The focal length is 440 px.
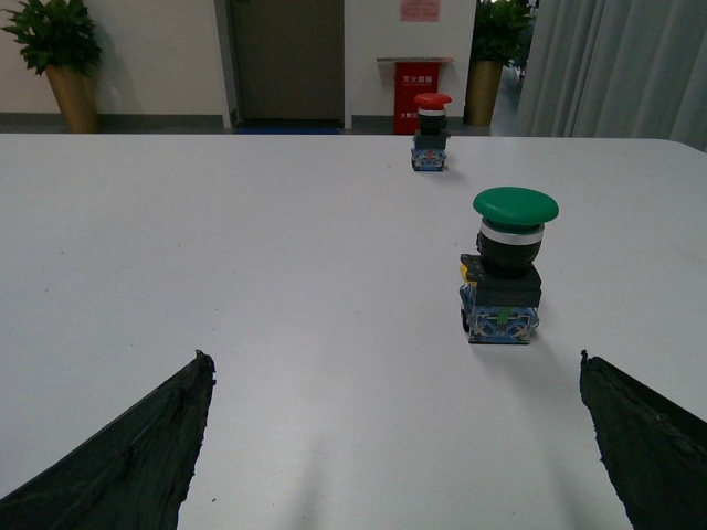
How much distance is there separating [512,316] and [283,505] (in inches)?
5.48

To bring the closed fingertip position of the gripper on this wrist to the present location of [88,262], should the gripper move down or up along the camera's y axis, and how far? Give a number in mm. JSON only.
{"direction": "up", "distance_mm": 28}

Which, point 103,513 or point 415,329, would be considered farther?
point 415,329

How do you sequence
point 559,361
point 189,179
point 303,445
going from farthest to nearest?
point 189,179 > point 559,361 > point 303,445

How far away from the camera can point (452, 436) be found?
19.2cm

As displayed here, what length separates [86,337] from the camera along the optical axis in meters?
0.248

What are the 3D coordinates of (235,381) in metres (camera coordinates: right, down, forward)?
(-0.059, 0.056, 0.220)

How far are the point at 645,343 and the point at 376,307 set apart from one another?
6.04 inches

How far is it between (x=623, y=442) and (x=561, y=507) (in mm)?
101

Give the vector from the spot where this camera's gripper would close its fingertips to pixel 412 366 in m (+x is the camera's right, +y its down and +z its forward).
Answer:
(0.022, 0.028, 0.128)

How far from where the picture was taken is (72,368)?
0.227 metres

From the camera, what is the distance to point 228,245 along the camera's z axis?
1.123 feet

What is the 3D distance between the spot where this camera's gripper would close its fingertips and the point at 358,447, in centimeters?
10.2

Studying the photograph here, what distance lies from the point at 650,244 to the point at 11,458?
0.423 meters

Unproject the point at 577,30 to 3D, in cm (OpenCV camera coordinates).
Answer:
(71.5, -77.0, 139.6)

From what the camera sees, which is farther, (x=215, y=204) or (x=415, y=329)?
(x=215, y=204)

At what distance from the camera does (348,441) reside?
7.48 inches

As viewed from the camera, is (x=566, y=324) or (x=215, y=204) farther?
(x=215, y=204)

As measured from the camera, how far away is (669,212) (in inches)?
15.57

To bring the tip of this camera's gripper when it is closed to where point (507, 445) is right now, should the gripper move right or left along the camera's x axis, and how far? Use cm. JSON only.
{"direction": "right", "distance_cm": 5.8}

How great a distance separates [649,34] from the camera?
108.0 cm

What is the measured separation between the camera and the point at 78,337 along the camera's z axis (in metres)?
0.248

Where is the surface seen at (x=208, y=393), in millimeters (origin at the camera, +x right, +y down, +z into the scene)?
(-33, 28, 98)

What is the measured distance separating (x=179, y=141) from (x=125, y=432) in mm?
589

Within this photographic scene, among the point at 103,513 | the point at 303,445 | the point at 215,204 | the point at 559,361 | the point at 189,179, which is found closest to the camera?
the point at 103,513

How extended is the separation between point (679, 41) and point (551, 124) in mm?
626

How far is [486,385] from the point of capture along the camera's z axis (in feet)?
0.711
